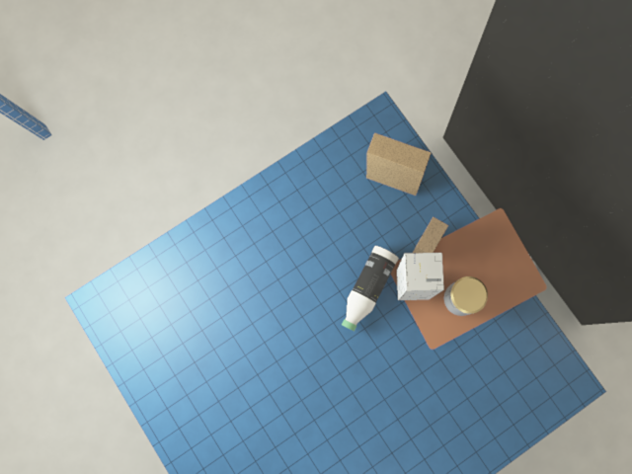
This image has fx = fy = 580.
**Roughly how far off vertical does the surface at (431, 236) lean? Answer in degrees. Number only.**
90

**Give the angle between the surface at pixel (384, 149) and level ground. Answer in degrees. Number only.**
0

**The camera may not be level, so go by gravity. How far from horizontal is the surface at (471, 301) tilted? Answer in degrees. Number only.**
0

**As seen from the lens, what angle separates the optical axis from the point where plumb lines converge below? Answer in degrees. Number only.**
11

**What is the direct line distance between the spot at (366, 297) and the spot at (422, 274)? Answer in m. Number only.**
0.214

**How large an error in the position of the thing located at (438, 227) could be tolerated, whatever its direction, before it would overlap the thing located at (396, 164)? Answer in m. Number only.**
0.076

